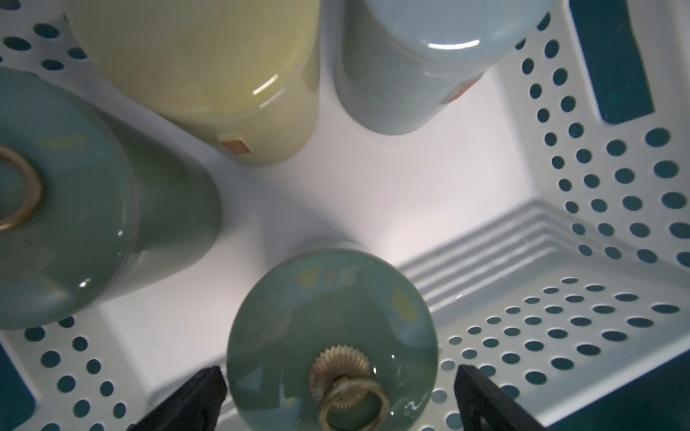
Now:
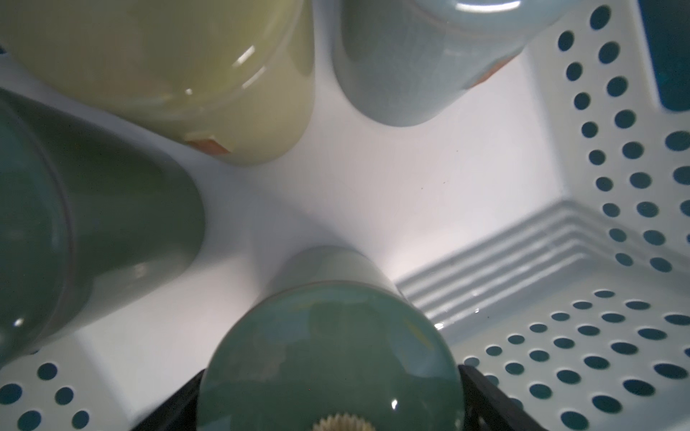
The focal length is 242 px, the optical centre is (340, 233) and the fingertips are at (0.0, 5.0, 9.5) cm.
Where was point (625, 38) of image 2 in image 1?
[571, 65]
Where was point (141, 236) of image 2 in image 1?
[177, 220]
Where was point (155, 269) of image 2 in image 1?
[184, 249]
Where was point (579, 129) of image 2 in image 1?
[542, 138]
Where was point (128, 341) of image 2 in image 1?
[148, 320]
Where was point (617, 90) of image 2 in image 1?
[568, 106]
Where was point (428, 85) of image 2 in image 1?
[411, 101]
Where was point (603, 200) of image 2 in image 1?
[565, 199]
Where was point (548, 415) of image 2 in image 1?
[515, 375]
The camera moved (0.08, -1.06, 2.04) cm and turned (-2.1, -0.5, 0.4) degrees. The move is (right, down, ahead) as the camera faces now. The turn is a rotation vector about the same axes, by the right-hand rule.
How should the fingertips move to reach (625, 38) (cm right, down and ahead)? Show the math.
In image 1: (571, 65)
Lens distortion: small
With the camera's turn undone = (571, 65) rotated by (2.1, 0.5, -0.4) degrees = (580, 48)
Shift in x = 580 - 625 = -45 px
Pixels from centre = 580 - 340 = 240 px
Depth = (focal length * move right - pixels from centre * move ahead) / shift = (242 * 0.08 - 240 * 2.04) / (-45) = (19.36 - 489.6) / (-45) = -470.24 / (-45) = 10.4 cm
Right of the camera: about 12.2 cm
Down from the camera: about -7.9 cm
Offset = (right, down, depth) - fingertips = (12.2, -7.9, 10.4) - (0.0, 5.0, 9.5) = (12.2, -12.9, 0.9) cm
Between the fingers? no
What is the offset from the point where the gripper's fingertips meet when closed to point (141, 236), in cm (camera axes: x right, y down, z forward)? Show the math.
In image 1: (177, 220)
Lens distortion: small
With the camera's turn undone = (177, 220) rotated by (2.1, 0.5, -0.4) degrees = (180, 212)
Shift in x = 180 - 141 = 39 px
Pixels from centre = 180 - 340 = -160 px
Depth = (focal length * move right - pixels from centre * move ahead) / shift = (242 * 0.08 - (-160) * 2.04) / 39 = (19.36 - (-326.4)) / 39 = 345.76 / 39 = 8.9 cm
Right of the camera = (x - centre x) * depth / focal length = (141 - 340) * 8.9 / 242 = -7.3 cm
Down from the camera = (y - centre y) * depth / focal length = (236 - 233) * 8.9 / 242 = 0.1 cm
Offset = (right, down, depth) - fingertips = (-7.3, 0.1, 8.9) - (0.0, 5.0, 9.5) = (-7.3, -4.9, -0.6) cm
Between the fingers? no
